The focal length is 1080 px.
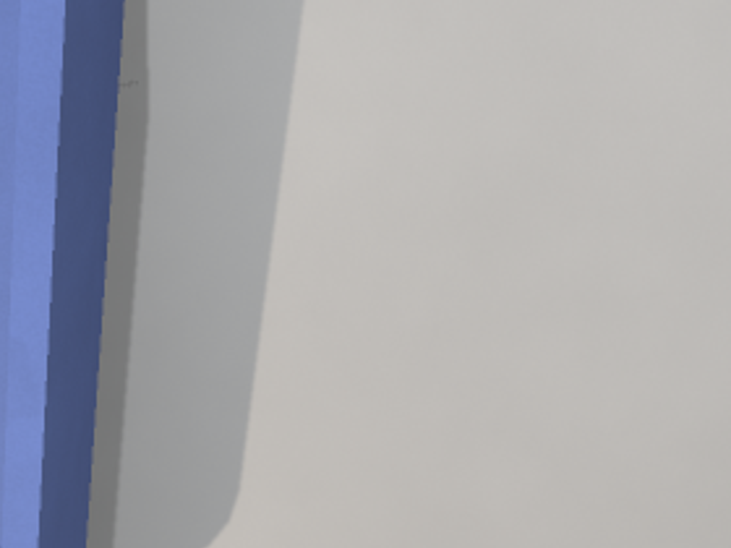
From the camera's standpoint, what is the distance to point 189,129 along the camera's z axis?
22.0 centimetres

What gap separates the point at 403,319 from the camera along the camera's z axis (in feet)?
0.761

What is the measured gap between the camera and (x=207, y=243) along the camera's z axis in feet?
0.751

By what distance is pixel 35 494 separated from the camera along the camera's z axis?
212 millimetres

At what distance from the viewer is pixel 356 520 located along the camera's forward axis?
25.1cm

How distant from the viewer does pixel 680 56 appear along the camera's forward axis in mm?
208

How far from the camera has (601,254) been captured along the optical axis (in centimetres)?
22.3
